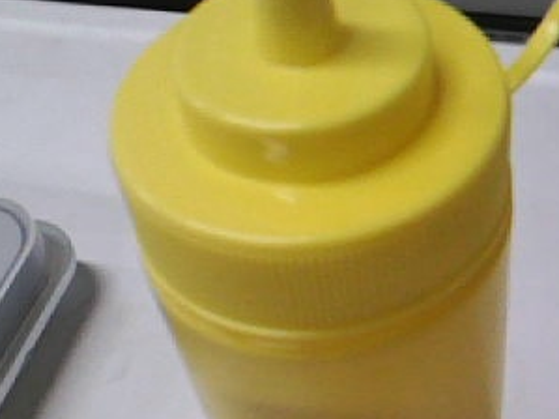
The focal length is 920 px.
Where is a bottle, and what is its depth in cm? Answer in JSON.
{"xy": [313, 130], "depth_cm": 11.9}
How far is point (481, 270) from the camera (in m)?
0.140
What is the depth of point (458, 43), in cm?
14.0
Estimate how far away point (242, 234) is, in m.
0.120
